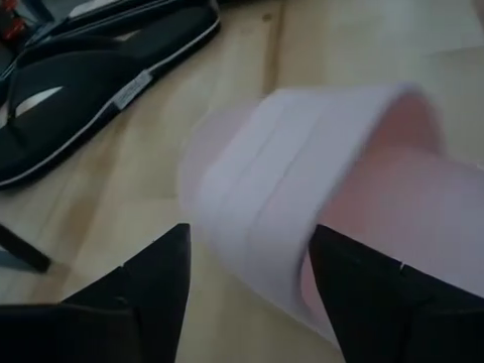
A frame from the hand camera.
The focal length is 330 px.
The distance separating the pink slide from the fingertips is 38 millimetres.
The approach-axis offset between the TCP and the thin black flip-flop near (101, 70) is 216 millimetres.
To center the thin black flip-flop near (101, 70) on the tool axis, the gripper moves 120 millimetres left and 52 millimetres up.
